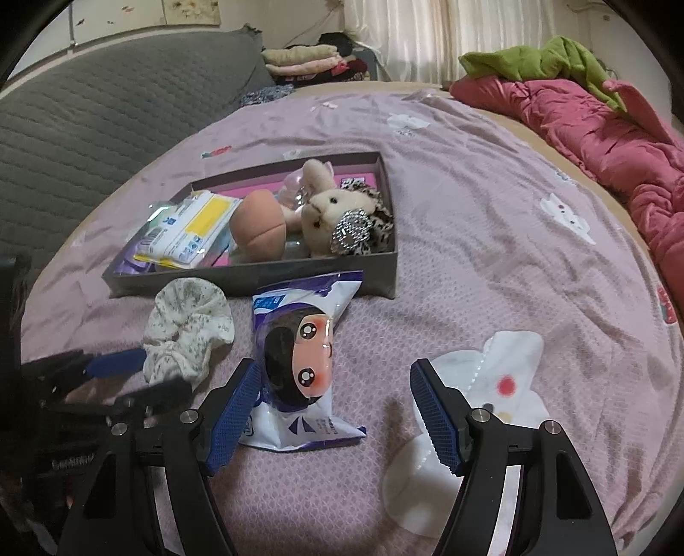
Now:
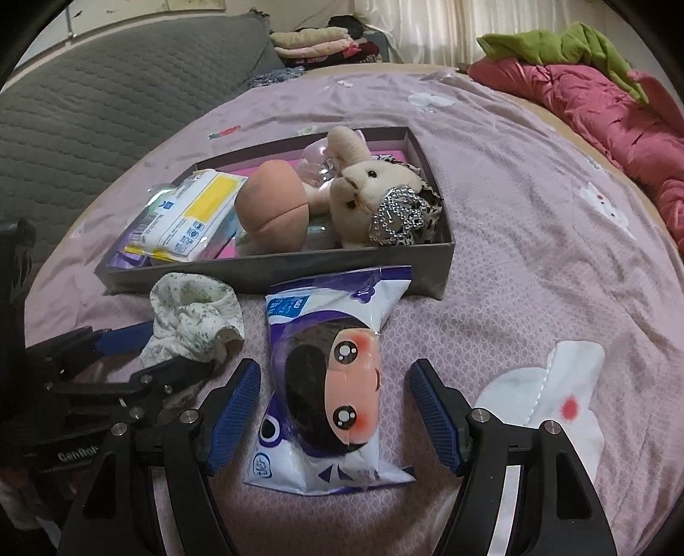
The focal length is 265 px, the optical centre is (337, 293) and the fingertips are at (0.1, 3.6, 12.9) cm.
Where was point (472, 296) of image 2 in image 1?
[417, 295]
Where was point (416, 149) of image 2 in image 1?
[384, 172]
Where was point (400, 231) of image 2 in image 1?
[351, 244]
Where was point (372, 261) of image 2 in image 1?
[333, 268]
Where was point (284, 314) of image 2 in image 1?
[266, 307]
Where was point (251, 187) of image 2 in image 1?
[241, 211]
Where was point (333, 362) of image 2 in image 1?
[299, 337]
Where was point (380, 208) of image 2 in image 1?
[337, 227]
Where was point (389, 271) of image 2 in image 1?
[345, 275]
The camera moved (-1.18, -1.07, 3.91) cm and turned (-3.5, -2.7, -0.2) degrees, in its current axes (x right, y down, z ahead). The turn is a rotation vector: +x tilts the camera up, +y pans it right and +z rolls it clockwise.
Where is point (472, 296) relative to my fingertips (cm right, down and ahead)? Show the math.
In image 1: (417, 295)
Lens distortion: too large to triangulate
Depth by eye ~ 13.4 cm
Right of the camera ~ 7.5 cm
Down from the camera ~ 0.2 cm
From the fingertips = (right, down, depth) - fingertips = (7.5, 0.2, 13.4) - (0.1, 3.6, 12.9) = (7.4, -3.4, 0.5) cm
Between the fingers? no
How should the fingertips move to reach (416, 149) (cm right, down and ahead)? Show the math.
In image 1: (384, 172)
Lens distortion: too large to triangulate
Depth by eye ~ 22.2 cm
Right of the camera ~ 7.7 cm
Down from the camera ~ -14.1 cm
From the fingertips = (right, down, depth) - fingertips = (7.7, -14.1, 22.2) - (0.1, 3.6, 12.9) = (7.6, -17.7, 9.3) cm
Between the fingers? no
